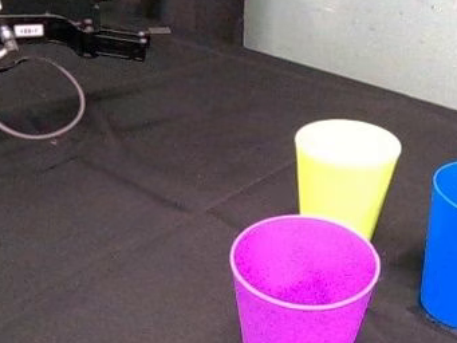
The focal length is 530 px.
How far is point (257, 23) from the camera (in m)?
1.08
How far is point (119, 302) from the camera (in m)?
0.32
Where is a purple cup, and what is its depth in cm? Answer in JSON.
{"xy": [302, 311], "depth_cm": 19.8}
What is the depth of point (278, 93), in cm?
60.9
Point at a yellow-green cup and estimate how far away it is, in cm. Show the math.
Pixel: (349, 176)
Edges: (295, 156), (389, 188)
Span in pixels = sqrt((389 - 295)**2 + (188 - 156)**2) = 99 px
Real span ~ 5.9 cm
Depth = focal length * real span / span in pixels = 530 * 5.9 / 99 = 31.6 cm
